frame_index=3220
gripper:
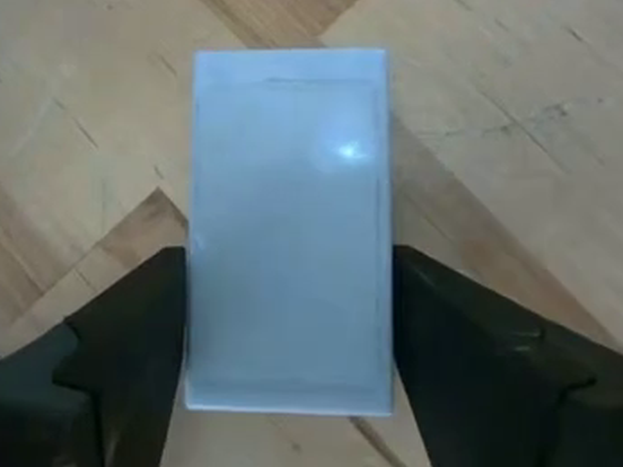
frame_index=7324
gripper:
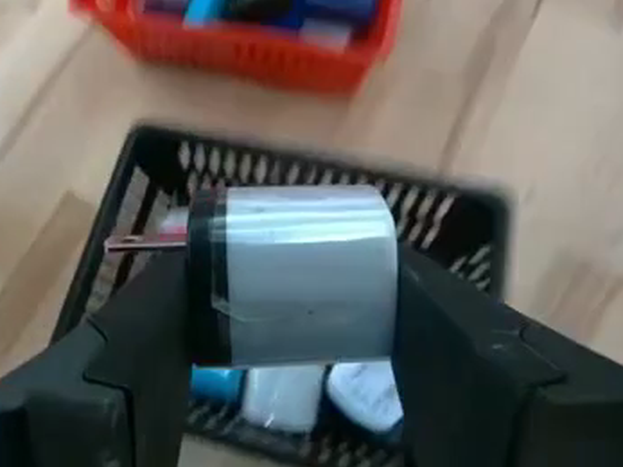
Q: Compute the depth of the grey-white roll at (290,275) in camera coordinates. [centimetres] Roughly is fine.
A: 9
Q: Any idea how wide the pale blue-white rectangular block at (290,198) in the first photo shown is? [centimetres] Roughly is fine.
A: 3
